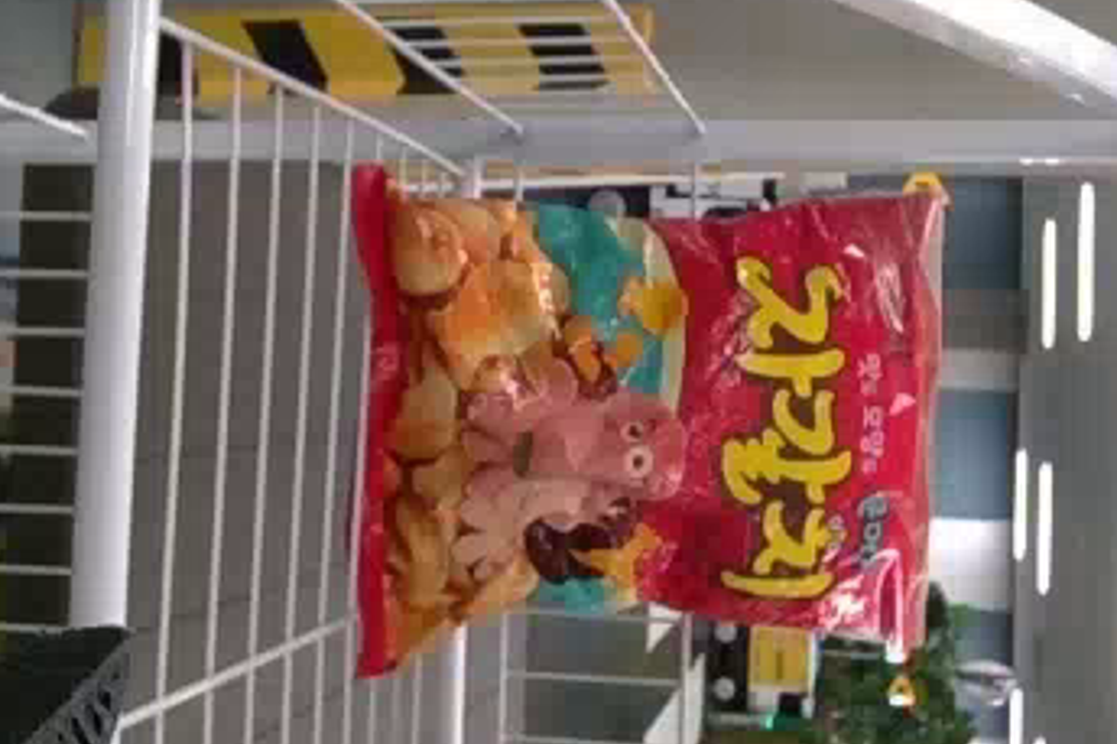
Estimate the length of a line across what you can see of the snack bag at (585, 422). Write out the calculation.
Actual size ≈ 20.8 cm
Edges: (371, 422), (930, 422)
Apparent size = 930 − 371 = 559 px
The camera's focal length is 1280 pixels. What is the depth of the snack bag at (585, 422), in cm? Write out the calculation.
Depth = focal length × actual size / apparent size = 1280 × 20.8 / 559 = 47.6 cm
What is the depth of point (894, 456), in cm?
47.4
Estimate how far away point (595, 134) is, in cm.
52.4
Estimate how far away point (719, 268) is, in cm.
45.6
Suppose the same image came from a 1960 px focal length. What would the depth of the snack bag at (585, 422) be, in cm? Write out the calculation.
Depth = focal length × actual size / apparent size = 1960 × 20.8 / 559 = 72.9 cm
